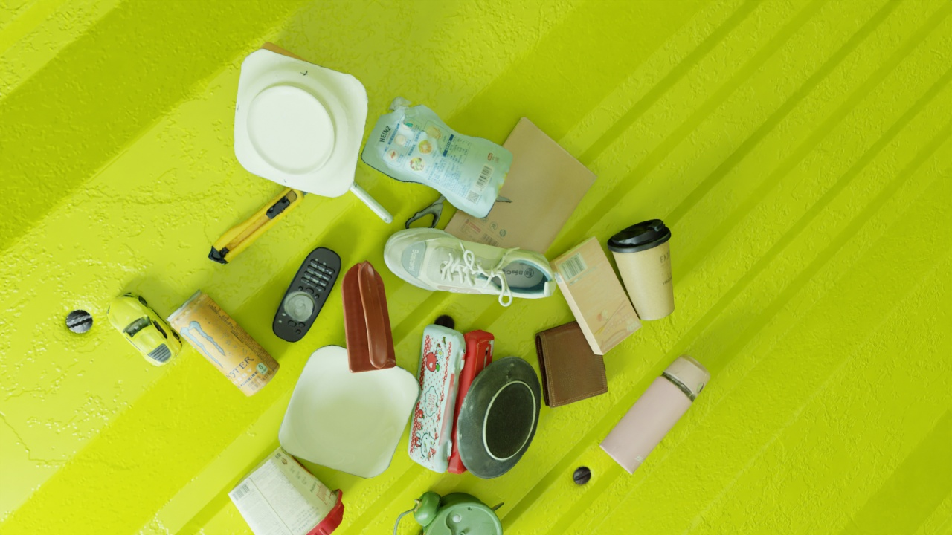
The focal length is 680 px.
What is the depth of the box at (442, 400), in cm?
97.0
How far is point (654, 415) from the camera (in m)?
1.029
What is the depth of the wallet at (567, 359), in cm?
102.9
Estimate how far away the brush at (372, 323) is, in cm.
90.4
